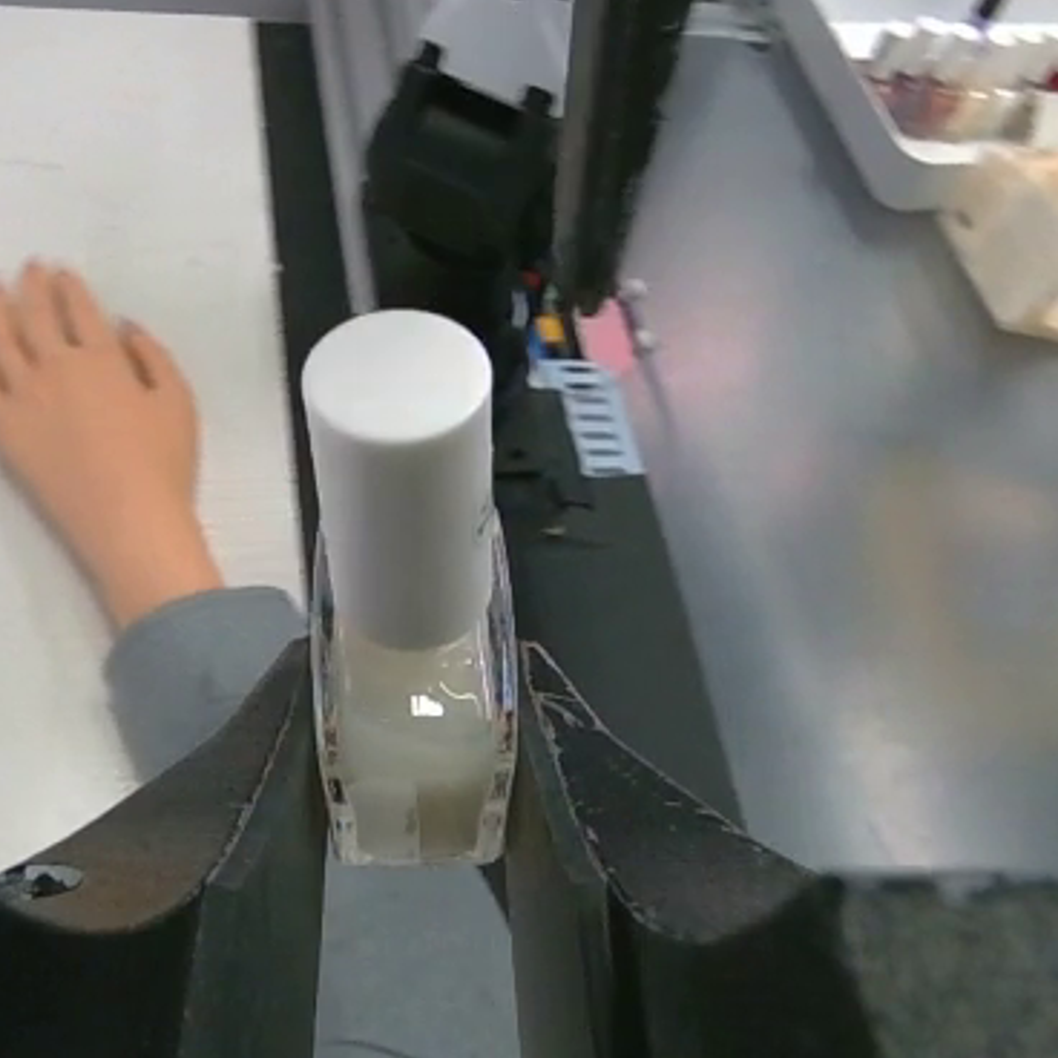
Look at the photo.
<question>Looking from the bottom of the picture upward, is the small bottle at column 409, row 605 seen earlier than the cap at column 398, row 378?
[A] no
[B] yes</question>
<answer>B</answer>
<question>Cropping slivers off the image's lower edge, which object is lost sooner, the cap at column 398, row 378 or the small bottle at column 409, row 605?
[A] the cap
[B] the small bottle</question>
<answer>B</answer>
